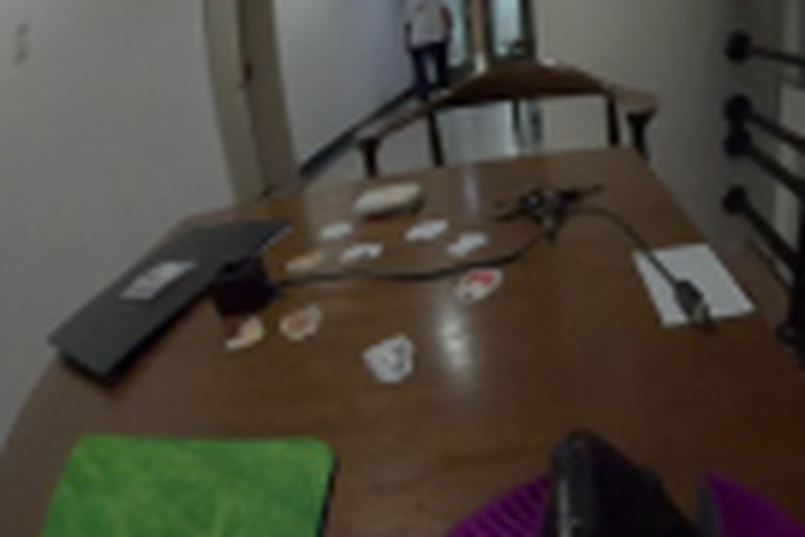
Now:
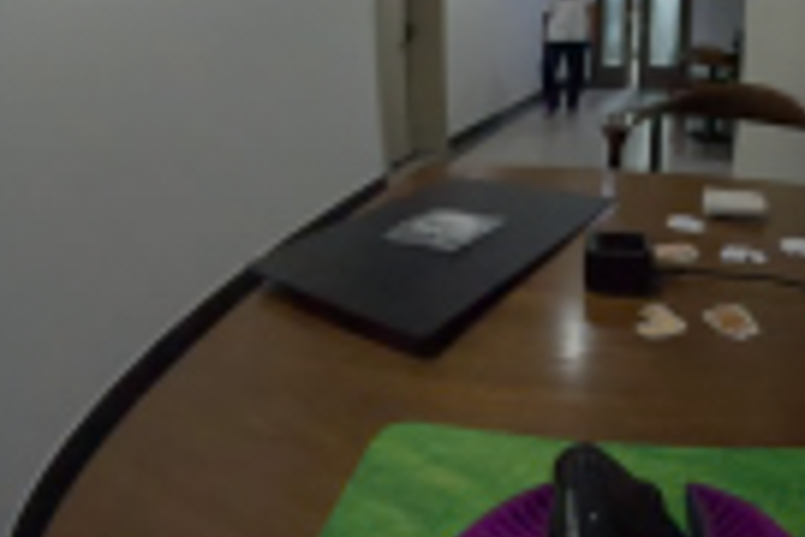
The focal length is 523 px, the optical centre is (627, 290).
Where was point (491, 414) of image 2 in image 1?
[124, 425]
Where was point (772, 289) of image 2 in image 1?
[359, 284]
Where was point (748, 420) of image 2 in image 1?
[252, 415]
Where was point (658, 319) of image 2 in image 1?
[248, 332]
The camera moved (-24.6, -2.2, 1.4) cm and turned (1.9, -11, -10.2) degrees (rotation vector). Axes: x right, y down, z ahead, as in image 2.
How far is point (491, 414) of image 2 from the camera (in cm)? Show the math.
In image 1: (124, 425)
Lens distortion: too large to triangulate
Estimated depth ≈ 26.1 cm
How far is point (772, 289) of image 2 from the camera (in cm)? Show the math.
In image 1: (359, 284)
Lens distortion: too large to triangulate
Estimated depth ≈ 39.7 cm
